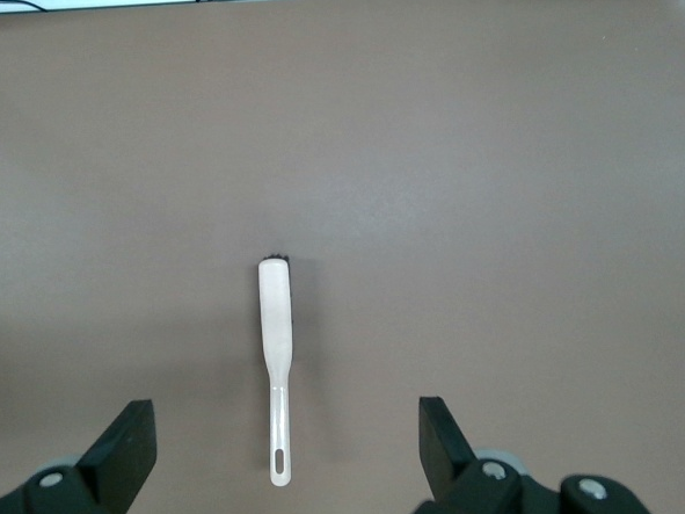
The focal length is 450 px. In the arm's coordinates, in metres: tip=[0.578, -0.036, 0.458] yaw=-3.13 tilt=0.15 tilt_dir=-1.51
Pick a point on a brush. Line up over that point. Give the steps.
Brush: at (276, 333)
Where the gripper would land: (309, 296)
Offset right in the picture ≈ -0.043 m
Offset up in the picture ≈ -0.044 m
Picture right, in the arm's axes = (cos(yaw), sin(yaw)) = (cos(-3.13), sin(-3.13)) = (-1.000, -0.012)
Picture up, in the arm's axes = (-sin(yaw), cos(yaw)) = (0.012, -1.000)
Move = offset right × picture right + offset up × picture up = -0.043 × (-1.000, -0.012) + (-0.044) × (0.012, -1.000) = (0.042, 0.045) m
Target = tip + move = (0.578, -0.036) + (0.042, 0.045) = (0.620, 0.009) m
Distance to move = √(0.042² + 0.045²) = 0.062 m
Already lined up (within 0.02 m)? 0.062 ≥ 0.02, so no
